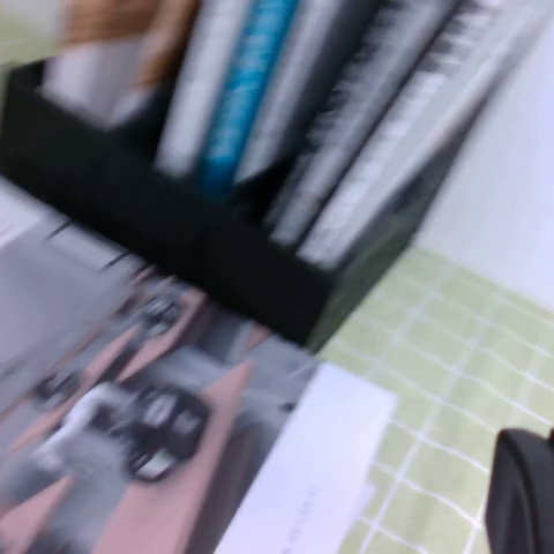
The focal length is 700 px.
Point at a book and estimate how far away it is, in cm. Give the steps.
Location: (223, 161)
Edges: (224, 87), (261, 101)
Size in pixels = √((261 - 224)² + (101 - 87)²) = 40 px
Real size ≈ 2.3 cm
Distance = focal length × real size / size in pixels = 700 × 2.3 / 40 = 40.2 cm
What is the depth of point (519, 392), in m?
0.482
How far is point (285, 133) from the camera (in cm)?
40.8
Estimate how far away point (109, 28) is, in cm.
45.1
